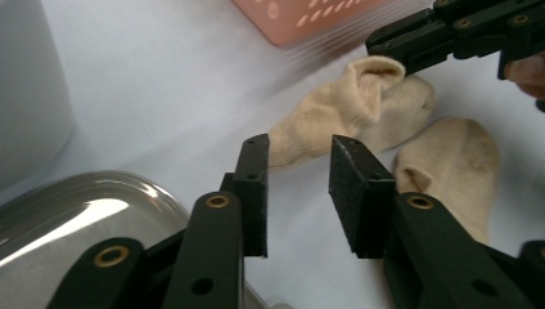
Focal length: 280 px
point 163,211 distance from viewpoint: 12 centimeters
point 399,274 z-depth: 7 centimeters
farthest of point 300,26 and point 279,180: Point 300,26
